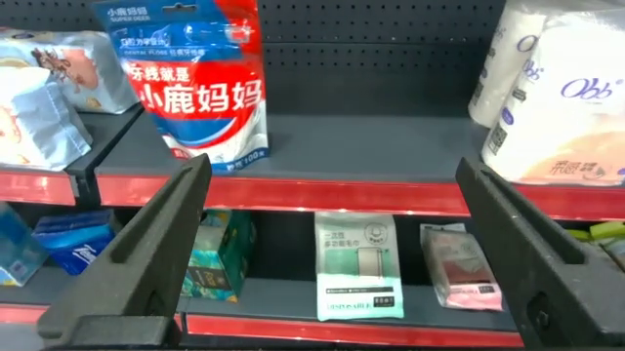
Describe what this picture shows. Two dark gripper fingers reach toward store-style shelves with red edges, which hold a red-and-blue bag with Chinese writing and various other packaged goods.
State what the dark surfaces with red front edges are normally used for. Holding and displaying goods
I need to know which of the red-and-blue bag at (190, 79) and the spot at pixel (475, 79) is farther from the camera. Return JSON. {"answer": "spot at pixel (475, 79)"}
